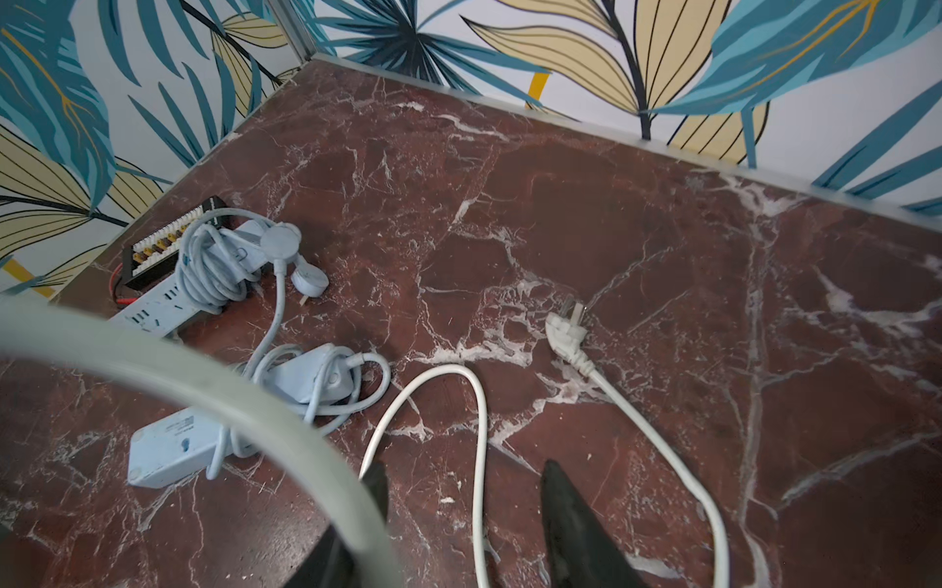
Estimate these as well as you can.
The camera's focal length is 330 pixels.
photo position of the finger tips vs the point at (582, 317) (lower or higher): lower
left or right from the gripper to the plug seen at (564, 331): right
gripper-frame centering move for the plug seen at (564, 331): 8.2 centimetres right, 6.4 centimetres down
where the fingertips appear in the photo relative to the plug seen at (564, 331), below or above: below
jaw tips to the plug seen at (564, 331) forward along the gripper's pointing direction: 16.9 centimetres
